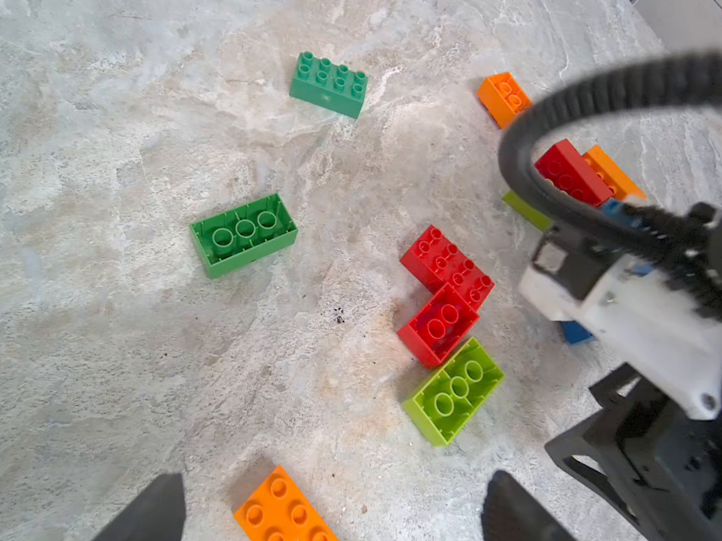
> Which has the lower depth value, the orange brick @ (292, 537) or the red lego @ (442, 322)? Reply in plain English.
Of the red lego @ (442, 322) and the orange brick @ (292, 537), the one nearer the lens is the orange brick.
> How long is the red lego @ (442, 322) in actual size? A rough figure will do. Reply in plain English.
At its longest, the red lego @ (442, 322) measures roughly 51 mm.
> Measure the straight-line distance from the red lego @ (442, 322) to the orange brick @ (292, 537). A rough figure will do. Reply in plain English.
Measured in 3D, the distance from the red lego @ (442, 322) to the orange brick @ (292, 537) is 147 mm.
